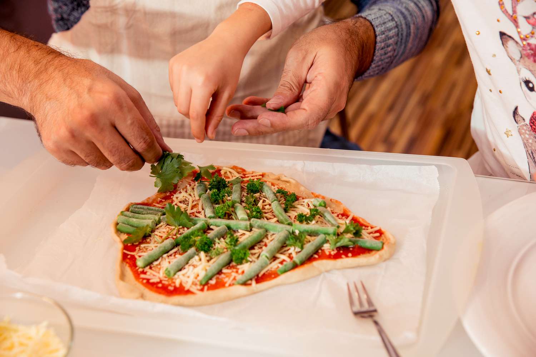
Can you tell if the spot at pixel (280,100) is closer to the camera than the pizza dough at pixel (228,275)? no
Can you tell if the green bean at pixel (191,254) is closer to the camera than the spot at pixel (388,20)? yes
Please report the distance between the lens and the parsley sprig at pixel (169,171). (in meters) 0.815 m
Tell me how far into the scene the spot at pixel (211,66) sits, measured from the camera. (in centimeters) 71.7 cm
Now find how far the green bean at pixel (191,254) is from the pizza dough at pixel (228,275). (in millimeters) 51 mm
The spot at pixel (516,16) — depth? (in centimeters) 73.4 cm
